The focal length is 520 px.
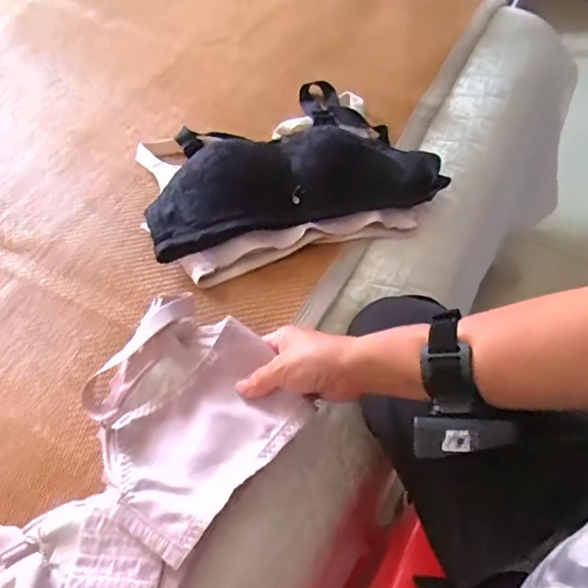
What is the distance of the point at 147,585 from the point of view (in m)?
0.377

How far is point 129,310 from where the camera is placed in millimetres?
546

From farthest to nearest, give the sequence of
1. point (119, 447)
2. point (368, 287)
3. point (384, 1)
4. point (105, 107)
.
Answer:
point (384, 1), point (105, 107), point (368, 287), point (119, 447)

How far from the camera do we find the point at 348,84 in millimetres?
810

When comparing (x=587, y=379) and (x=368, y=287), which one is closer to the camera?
(x=587, y=379)

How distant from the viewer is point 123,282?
1.865ft

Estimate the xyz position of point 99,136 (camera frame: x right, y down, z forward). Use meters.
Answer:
(-0.268, -0.217, 0.721)

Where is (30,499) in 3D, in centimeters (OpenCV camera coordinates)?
(-22.1, 17.3, 44.1)

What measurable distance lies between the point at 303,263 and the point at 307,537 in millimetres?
279

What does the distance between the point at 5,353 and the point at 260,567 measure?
324mm

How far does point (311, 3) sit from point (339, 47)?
11.8 cm

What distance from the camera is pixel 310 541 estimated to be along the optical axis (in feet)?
1.531

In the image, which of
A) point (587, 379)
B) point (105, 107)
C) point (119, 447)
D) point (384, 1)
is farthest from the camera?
point (384, 1)

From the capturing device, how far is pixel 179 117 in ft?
2.431

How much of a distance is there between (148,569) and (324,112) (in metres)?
0.571

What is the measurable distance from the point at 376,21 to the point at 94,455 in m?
0.833

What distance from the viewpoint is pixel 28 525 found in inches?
16.25

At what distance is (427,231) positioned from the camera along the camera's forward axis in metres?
0.649

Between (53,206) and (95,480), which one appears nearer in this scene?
(95,480)

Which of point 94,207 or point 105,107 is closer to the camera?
point 94,207

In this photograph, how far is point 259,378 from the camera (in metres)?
0.433

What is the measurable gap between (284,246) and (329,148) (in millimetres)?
130

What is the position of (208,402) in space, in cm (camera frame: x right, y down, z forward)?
(-7.4, 9.4, 45.6)
